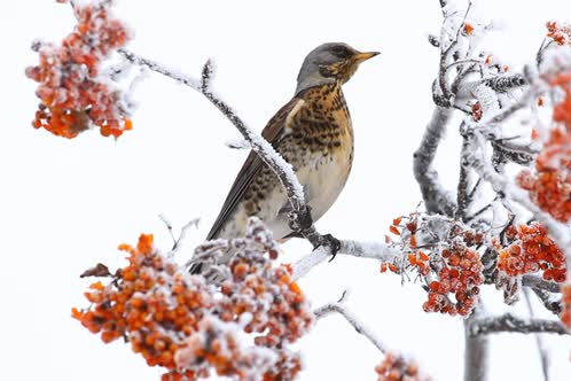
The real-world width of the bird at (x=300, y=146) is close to three inches.
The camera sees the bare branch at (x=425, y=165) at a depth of forty-seven inches.
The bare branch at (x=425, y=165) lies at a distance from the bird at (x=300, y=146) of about six inches.
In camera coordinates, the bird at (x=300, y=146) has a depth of forty-three inches.
